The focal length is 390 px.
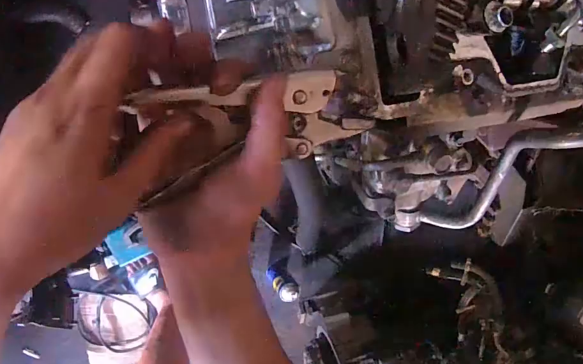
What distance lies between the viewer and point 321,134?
0.251 metres

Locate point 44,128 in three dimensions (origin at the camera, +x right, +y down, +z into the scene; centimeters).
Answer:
(-10.9, -2.4, 14.9)

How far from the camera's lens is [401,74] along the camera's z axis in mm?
259

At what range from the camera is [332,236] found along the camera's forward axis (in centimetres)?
123.1

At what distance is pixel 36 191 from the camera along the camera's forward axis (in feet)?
0.477

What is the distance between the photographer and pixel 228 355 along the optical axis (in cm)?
25.9

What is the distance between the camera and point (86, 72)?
158mm

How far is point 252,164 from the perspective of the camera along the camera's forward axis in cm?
22.0

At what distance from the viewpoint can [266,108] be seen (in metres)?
0.213

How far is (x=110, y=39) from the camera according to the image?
6.38 inches

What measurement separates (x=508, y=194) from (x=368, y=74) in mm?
528

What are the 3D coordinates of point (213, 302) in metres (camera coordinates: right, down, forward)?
(-0.050, 0.080, 0.247)

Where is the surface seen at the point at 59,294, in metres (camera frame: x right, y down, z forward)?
(-0.374, 0.186, 0.538)
